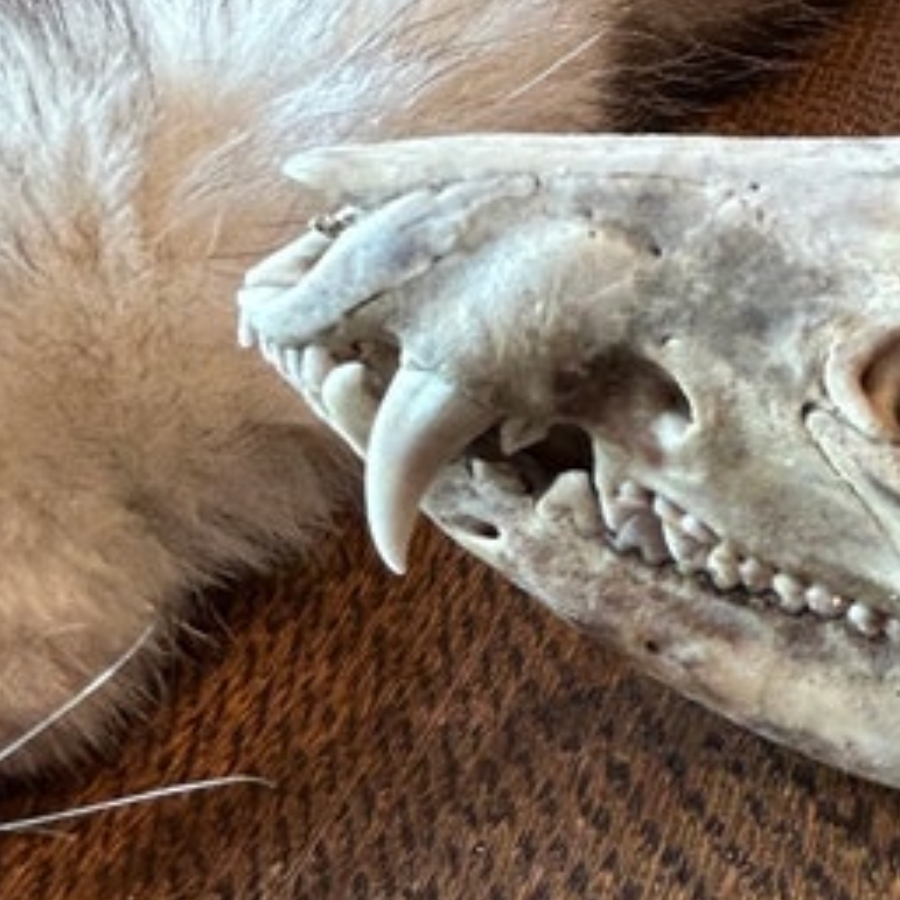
the tooth row @ (621, 502) depth from viewpoint: 22.5 centimeters
the upper canine tooth @ (414, 453) est. width: 0.6 centimeters
3D distance between the upper canine tooth @ (414, 453) and the tooth row @ (621, 502): 1.6 centimeters
